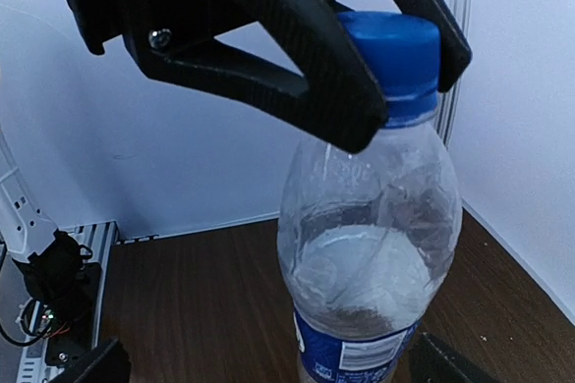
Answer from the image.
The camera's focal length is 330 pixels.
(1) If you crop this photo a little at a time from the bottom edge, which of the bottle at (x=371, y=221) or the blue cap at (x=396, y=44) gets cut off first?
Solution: the bottle
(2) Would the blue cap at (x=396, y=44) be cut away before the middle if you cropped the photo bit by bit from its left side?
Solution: no
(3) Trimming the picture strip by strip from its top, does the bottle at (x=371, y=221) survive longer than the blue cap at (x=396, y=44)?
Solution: yes
